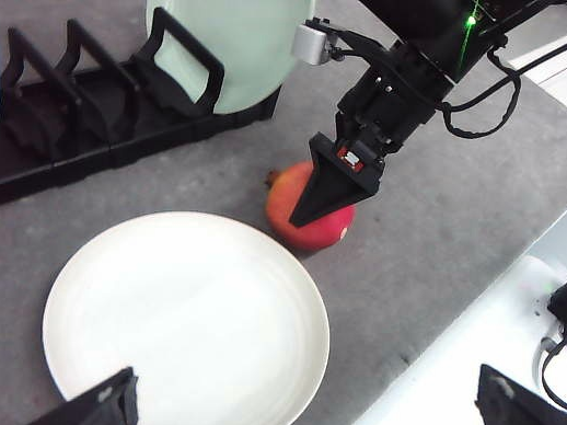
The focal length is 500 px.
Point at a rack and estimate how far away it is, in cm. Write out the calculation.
Pixel: (71, 125)
Edges: (68, 23), (115, 167)
Apparent span = √((115 - 68)² + (167 - 23)²) = 151 px
Physical span ≈ 13.4 cm
Distance = focal length × physical span / apparent span = 500 × 13.4 / 151 = 44.4 cm
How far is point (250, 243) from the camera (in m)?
0.435
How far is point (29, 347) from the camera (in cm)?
34.4
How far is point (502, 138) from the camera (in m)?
0.716
